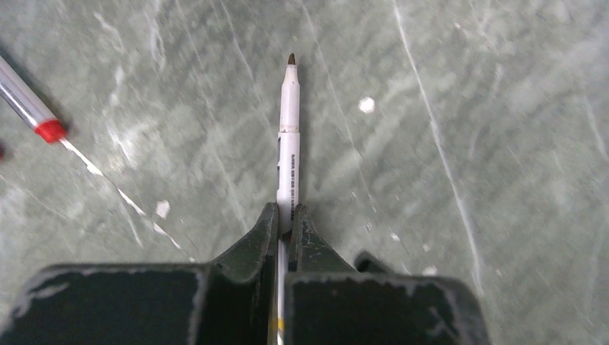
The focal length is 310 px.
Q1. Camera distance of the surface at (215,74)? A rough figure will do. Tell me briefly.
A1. Roughly 0.14 metres from the viewpoint.

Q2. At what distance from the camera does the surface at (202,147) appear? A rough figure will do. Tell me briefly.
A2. Estimated at 0.15 metres.

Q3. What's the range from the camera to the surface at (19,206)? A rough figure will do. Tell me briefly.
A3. Close to 0.15 metres.

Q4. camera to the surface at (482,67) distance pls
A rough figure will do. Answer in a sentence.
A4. I'd estimate 0.15 metres.

